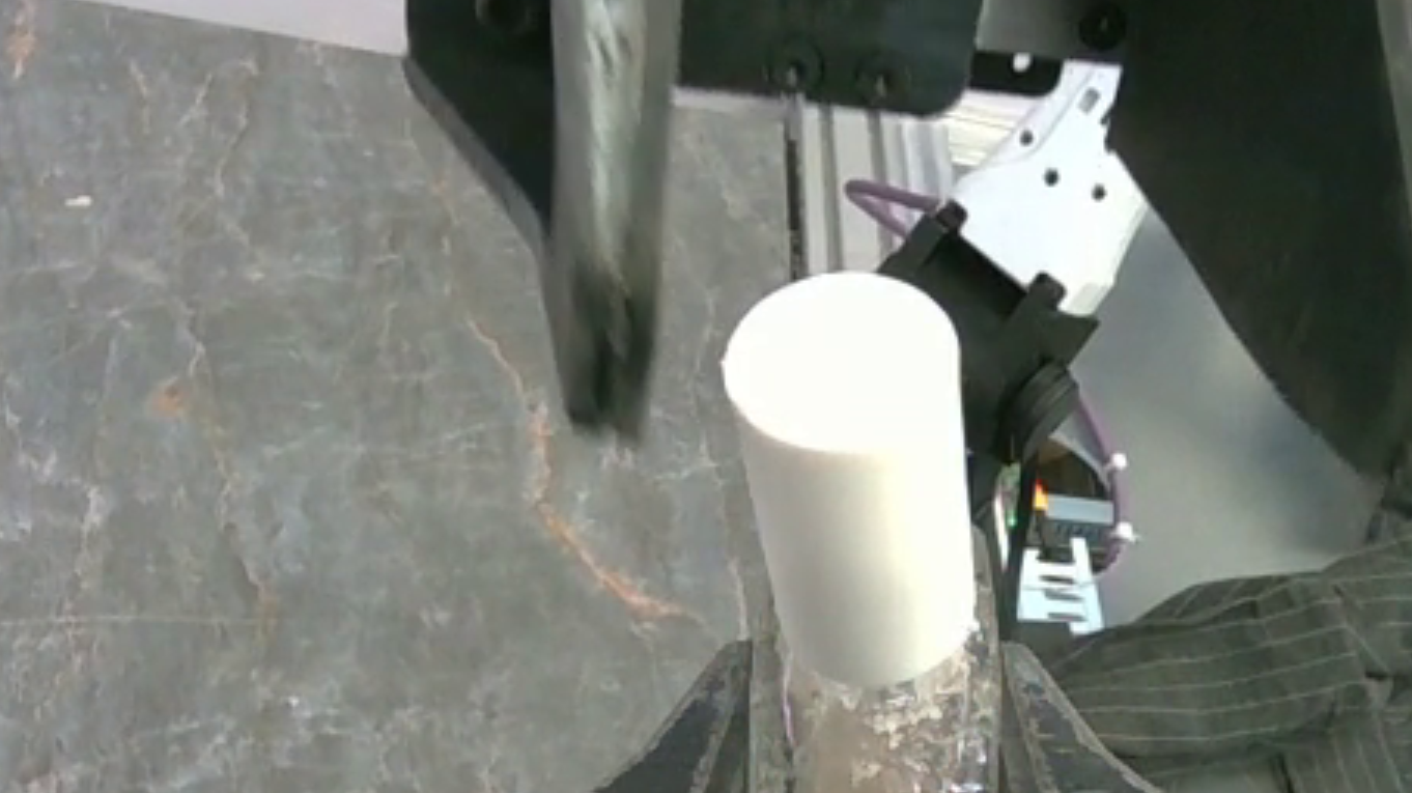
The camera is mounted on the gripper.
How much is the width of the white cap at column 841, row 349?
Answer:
around 1.4 centimetres
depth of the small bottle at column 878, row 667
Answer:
around 10.3 centimetres
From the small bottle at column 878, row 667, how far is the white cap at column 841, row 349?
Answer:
around 2.8 centimetres
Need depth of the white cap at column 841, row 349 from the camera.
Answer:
around 8.6 centimetres
